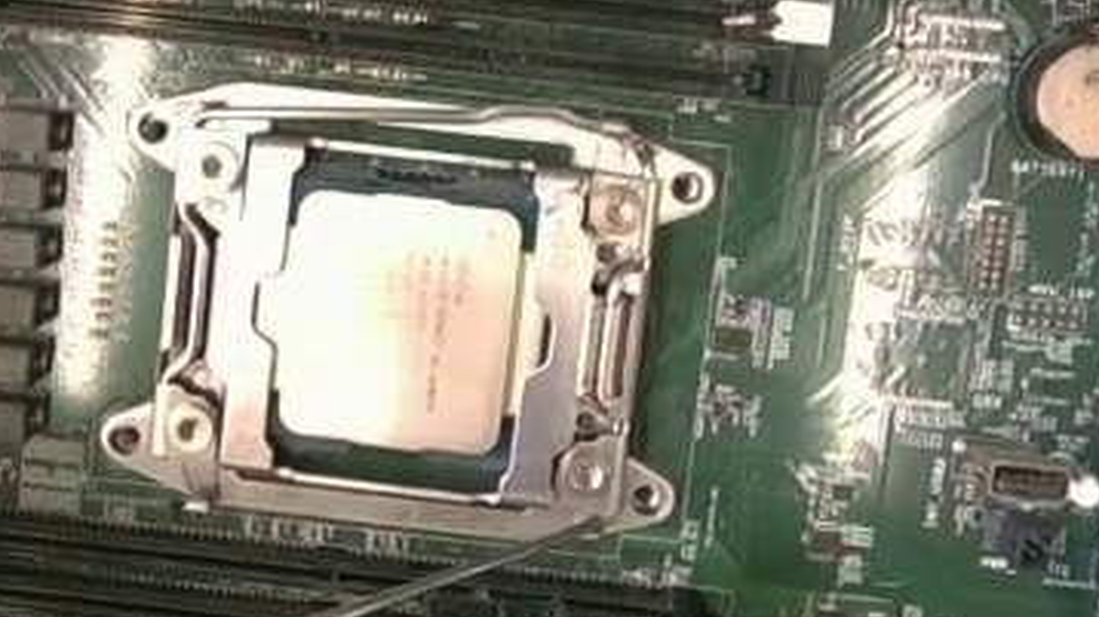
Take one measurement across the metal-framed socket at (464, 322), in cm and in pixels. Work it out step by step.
Physical size ≈ 8.4 cm
Edge pixels: (171, 284), (639, 346)
Apparent size = √((639 − 171)² + (346 − 284)²) = 472 px
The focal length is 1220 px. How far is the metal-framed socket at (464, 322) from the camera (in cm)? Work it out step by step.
Depth = focal length × physical size / apparent size = 1220 × 8.4 / 472 = 21.7 cm
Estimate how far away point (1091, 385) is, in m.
0.217
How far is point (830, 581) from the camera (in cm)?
22.0
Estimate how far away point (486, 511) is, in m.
0.219
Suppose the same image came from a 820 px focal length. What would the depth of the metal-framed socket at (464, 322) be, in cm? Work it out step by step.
Depth = focal length × physical size / apparent size = 820 × 8.4 / 472 = 14.6 cm
